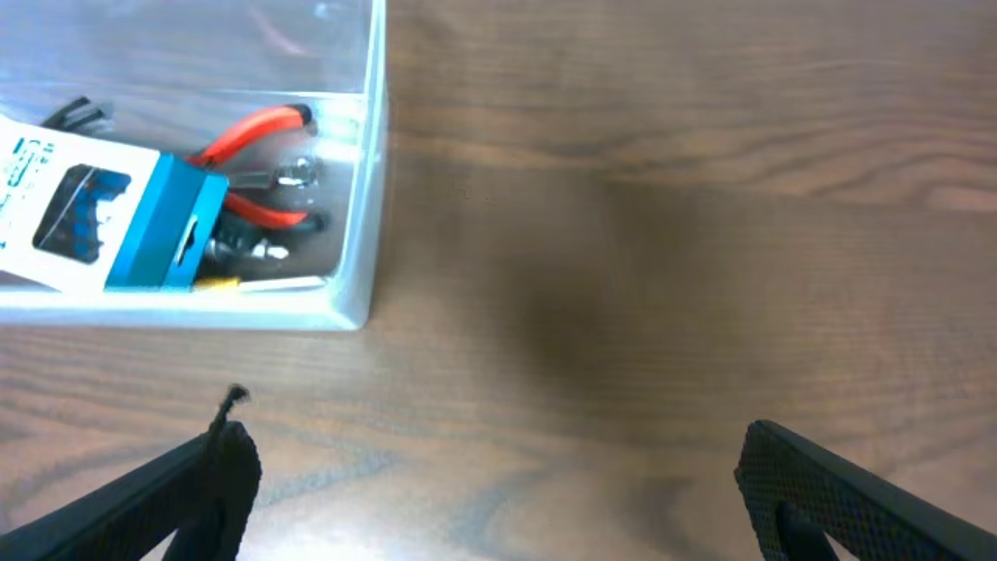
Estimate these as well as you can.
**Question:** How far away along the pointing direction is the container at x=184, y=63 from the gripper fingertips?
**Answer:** Projected onto the approach axis, the distance from the fingertips to the container at x=184, y=63 comes to 29.8 centimetres.

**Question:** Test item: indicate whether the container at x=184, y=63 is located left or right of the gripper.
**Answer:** For alignment with the container at x=184, y=63, the direction of travel is left.

